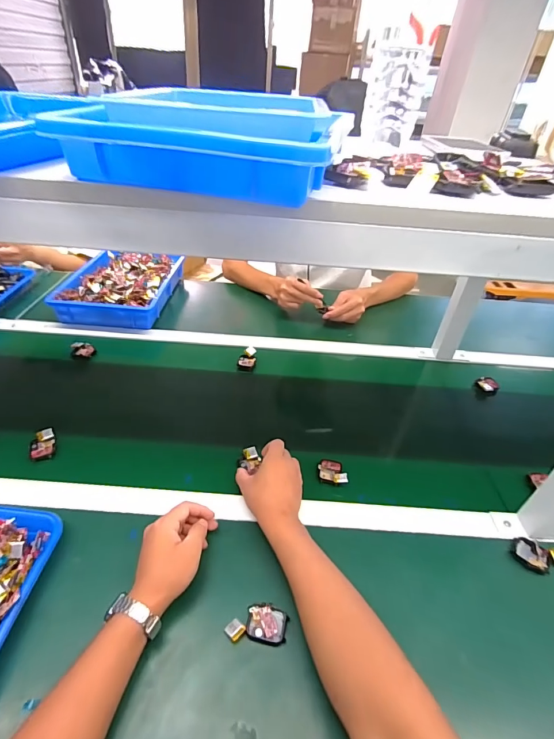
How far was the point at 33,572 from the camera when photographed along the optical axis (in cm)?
42.8

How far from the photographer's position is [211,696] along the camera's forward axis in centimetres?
37.3

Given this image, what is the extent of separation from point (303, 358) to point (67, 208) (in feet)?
3.256

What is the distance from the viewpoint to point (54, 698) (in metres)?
0.319

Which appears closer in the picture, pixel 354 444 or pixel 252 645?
pixel 252 645

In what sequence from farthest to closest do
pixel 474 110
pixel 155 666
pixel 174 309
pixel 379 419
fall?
1. pixel 474 110
2. pixel 379 419
3. pixel 174 309
4. pixel 155 666

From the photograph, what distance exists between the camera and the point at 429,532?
0.531 m

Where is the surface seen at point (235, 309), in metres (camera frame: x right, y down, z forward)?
(-0.117, -0.164, 1.068)

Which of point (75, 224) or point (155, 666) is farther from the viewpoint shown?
point (155, 666)

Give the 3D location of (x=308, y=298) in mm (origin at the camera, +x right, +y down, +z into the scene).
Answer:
(75, -169, 930)

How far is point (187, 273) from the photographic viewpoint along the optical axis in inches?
99.92

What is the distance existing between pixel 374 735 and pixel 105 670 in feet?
0.805

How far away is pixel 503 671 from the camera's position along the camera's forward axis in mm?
411

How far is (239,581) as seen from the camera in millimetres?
460

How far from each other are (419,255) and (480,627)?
1.393ft

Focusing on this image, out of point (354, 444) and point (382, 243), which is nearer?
point (382, 243)

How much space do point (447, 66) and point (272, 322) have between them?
2.181 metres

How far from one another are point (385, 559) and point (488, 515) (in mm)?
185

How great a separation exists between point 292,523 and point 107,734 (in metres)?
0.267

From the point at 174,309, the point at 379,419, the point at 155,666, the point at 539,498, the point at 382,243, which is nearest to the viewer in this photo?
the point at 382,243

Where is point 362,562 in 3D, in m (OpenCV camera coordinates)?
(0.109, 0.248, 0.486)

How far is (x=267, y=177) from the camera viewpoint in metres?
0.282

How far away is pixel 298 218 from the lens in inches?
12.94
